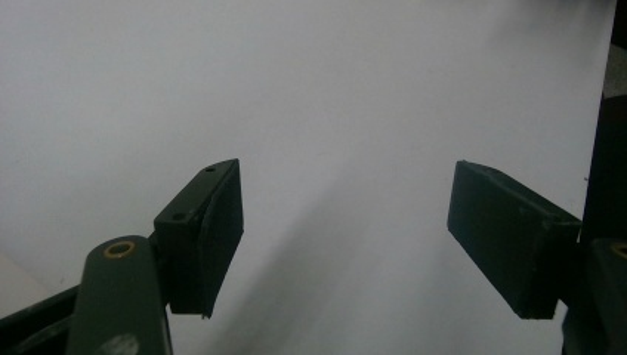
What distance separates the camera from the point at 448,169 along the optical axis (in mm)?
168

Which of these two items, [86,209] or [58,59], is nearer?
[86,209]

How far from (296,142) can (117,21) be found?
5.72 inches

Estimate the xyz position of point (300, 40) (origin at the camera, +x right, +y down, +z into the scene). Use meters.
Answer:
(-0.007, -0.089, 0.209)

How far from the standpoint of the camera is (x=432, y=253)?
0.14 metres

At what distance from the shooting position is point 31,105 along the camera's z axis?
0.17 m

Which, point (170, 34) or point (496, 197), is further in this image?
point (170, 34)

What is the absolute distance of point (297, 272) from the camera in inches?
5.31

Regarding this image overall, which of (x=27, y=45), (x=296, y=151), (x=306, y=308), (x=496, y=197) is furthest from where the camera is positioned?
(x=27, y=45)

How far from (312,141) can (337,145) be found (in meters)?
0.01

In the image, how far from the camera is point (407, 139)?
176 millimetres

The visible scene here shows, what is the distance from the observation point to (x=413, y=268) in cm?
14.0

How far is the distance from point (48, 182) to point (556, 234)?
19.0 cm

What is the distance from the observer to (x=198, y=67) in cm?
18.9

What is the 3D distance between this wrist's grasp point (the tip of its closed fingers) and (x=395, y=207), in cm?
5.2

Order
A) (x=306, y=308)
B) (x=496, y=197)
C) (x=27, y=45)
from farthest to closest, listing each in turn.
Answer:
1. (x=27, y=45)
2. (x=306, y=308)
3. (x=496, y=197)

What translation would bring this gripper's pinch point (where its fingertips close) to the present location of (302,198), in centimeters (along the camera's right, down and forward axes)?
(-1.5, 0.4, 4.0)

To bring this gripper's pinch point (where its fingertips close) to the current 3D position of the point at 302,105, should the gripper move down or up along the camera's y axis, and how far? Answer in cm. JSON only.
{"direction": "up", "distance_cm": 4.7}

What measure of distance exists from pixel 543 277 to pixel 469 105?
0.482 feet

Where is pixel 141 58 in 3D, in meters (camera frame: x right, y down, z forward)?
(-0.101, -0.070, 0.188)

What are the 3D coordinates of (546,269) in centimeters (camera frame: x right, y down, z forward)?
(5.1, 2.0, 6.9)

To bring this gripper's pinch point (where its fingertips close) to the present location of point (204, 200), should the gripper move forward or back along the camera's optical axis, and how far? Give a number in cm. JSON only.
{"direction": "back", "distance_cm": 3.8}

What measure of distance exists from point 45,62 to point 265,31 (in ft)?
0.42

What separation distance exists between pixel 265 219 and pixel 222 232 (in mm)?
64

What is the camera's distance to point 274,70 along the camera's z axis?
0.635 ft

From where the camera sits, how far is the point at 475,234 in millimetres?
90
